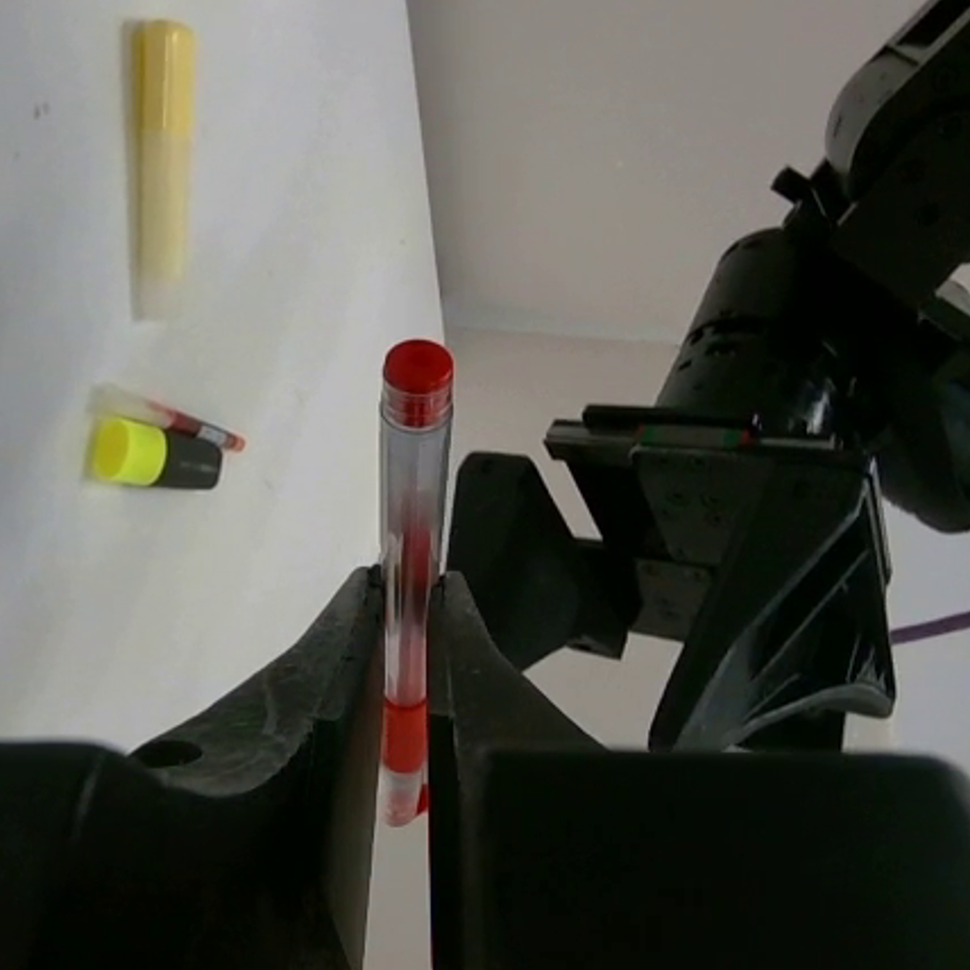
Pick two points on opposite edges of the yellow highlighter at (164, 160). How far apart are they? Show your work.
Real size ~ 12.1 cm
Endpoints: (164, 21), (164, 316)
Size in the image = 316 - 21 = 295 px
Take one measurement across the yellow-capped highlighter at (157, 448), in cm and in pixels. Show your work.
Real size ~ 2.5 cm
Endpoints: (150, 485), (161, 429)
Size in the image = sqrt((161 - 150)**2 + (485 - 429)**2) = 57 px
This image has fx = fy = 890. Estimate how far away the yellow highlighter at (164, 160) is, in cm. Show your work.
Distance = focal length * real size / size in the image = 890 * 12.1 / 295 = 36.5 cm
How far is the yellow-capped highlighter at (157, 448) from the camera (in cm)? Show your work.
Distance = focal length * real size / size in the image = 890 * 2.5 / 57 = 39.0 cm
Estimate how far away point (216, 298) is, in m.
0.450
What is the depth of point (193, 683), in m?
0.503
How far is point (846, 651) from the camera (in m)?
0.239
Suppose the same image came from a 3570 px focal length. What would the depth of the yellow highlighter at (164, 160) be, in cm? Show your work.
Distance = focal length * real size / size in the image = 3570 * 12.1 / 295 = 146.4 cm
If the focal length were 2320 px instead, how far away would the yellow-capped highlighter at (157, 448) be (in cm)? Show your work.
Distance = focal length * real size / size in the image = 2320 * 2.5 / 57 = 101.8 cm
